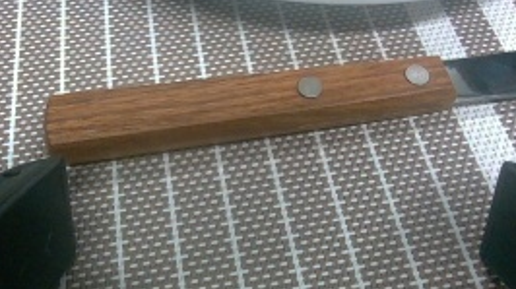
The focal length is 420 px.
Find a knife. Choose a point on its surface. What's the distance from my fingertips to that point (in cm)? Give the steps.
Where the fingertips would meet: pixel (274, 189), depth ≈ 11.4 cm
Knife: pixel (245, 107), depth ≈ 9.9 cm
Ahead = object depth - fingertip depth = 9.9 - 11.4 = -1.5 cm
Right of the fingertips ≈ -0.8 cm
Down from the fingertips ≈ -2.0 cm
Distance = √(ahead² + right² + down²) = √((-1.5)² + (-0.8)² + (-2.0)²) = 2.6 cm
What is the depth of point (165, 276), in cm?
9.3
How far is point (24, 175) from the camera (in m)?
0.075
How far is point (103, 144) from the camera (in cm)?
9.6
